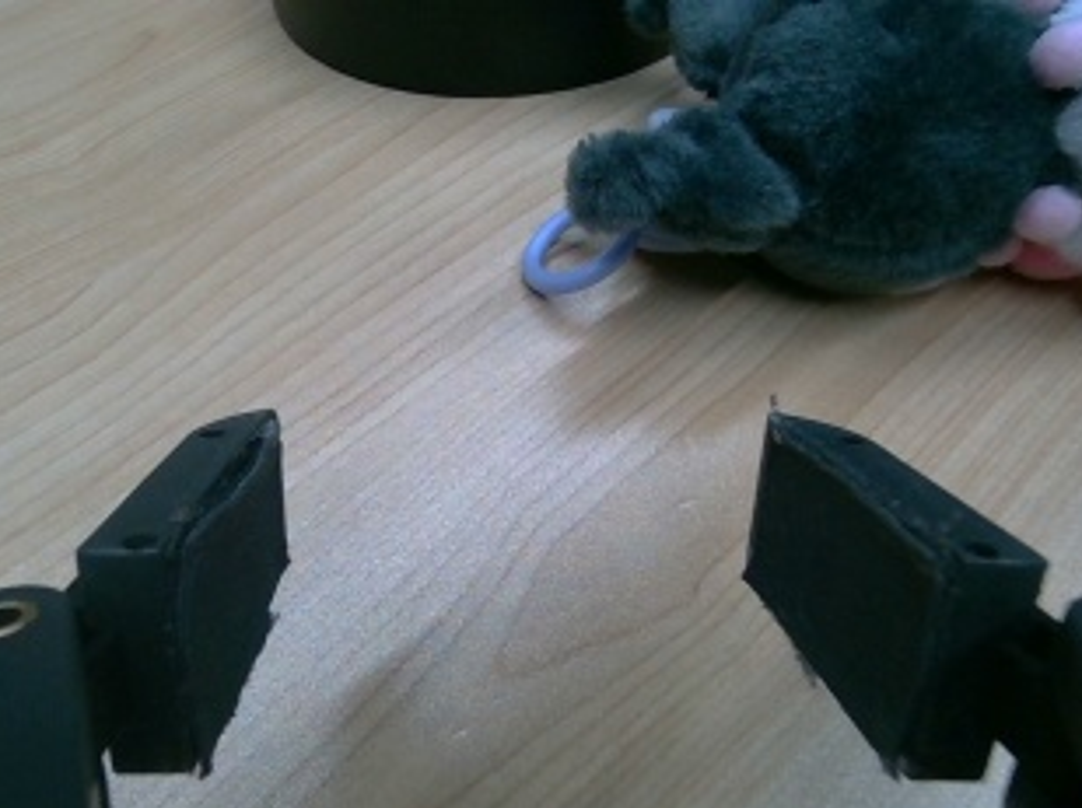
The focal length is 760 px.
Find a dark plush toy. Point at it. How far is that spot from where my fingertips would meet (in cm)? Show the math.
Where the fingertips would meet: at (513, 470), depth ≈ 11.4 cm
Dark plush toy: at (863, 155), depth ≈ 13.0 cm
Ahead = object depth - fingertip depth = 13.0 - 11.4 = 1.6 cm
Right of the fingertips ≈ 6.2 cm
Down from the fingertips ≈ -5.3 cm
Distance = √(ahead² + right² + down²) = √(1.6² + 6.2² + (-5.3)²) = 8.3 cm
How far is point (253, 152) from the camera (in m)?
0.202
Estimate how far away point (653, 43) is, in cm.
20.8
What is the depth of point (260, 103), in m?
0.214
